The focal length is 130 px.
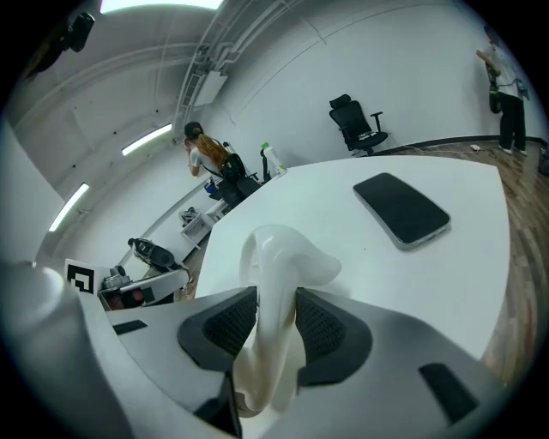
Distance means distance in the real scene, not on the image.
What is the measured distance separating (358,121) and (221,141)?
11.259ft

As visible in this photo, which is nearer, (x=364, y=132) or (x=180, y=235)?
(x=364, y=132)

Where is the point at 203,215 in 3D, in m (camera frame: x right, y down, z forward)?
(-2.180, -0.211, 3.653)

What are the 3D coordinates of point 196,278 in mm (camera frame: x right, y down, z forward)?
(-1507, 1063, 2128)

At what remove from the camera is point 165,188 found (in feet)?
9.661

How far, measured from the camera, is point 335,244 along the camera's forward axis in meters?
0.185

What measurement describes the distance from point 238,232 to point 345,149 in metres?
2.551

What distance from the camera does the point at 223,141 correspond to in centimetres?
320.9

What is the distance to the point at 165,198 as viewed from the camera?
2976mm

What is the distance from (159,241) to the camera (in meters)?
2.850

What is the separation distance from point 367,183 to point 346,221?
9.8 cm

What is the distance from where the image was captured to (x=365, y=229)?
171mm

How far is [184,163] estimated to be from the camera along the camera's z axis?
10.694 feet

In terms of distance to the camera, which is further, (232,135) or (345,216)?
(232,135)

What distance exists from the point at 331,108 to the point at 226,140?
9.089 feet

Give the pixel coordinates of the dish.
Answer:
(280, 257)

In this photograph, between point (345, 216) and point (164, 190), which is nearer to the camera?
point (345, 216)

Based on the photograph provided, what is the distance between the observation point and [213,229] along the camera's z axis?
678 millimetres
